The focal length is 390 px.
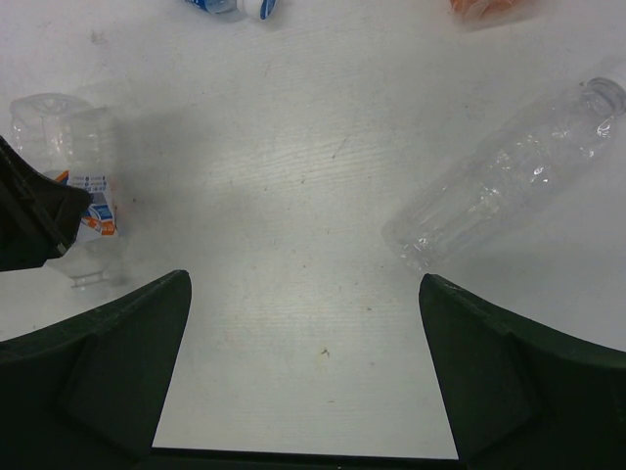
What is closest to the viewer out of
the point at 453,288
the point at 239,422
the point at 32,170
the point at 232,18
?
the point at 453,288

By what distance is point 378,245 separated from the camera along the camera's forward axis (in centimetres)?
34.8

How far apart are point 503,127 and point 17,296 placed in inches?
21.29

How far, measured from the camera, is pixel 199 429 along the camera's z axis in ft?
1.343

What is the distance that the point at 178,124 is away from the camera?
0.377m

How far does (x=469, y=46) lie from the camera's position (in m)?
0.315

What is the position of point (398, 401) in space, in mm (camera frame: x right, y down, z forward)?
(82, 158, 359)

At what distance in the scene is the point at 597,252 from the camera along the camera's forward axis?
1.019ft

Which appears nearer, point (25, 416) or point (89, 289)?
point (25, 416)

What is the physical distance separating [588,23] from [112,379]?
1.269ft

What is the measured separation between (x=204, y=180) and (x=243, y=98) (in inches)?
3.42

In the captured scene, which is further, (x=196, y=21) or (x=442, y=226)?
(x=196, y=21)

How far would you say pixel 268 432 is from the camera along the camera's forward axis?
392 mm

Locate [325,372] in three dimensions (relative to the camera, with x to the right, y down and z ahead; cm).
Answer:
(1.4, 13.4, 37.2)

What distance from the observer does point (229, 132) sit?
367 millimetres

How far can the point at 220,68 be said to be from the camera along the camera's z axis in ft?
1.188

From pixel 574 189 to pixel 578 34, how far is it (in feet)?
0.394

